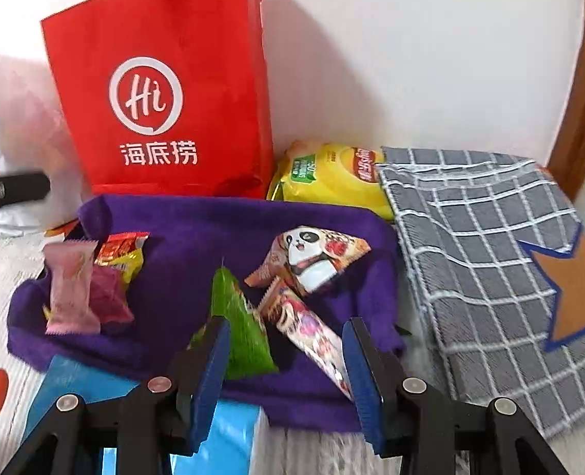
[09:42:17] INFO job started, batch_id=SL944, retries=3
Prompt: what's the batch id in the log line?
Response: SL944

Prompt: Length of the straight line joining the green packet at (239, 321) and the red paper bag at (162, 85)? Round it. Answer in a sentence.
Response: A straight line from the green packet at (239, 321) to the red paper bag at (162, 85) would be 22 cm long.

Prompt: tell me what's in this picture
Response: a black gripper reaches toward a purple basket holding a few small colourful packets, with a red bag and a yellow packet behind it and grey quilted fabric to the right.

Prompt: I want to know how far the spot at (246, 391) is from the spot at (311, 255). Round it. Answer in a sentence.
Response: The actual distance between the spot at (246, 391) and the spot at (311, 255) is close to 11 cm.

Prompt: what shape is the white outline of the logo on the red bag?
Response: a circle

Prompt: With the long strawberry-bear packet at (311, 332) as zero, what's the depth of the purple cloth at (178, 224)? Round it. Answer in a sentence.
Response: From the camera, the purple cloth at (178, 224) is more distant than the long strawberry-bear packet at (311, 332) by 12 cm.

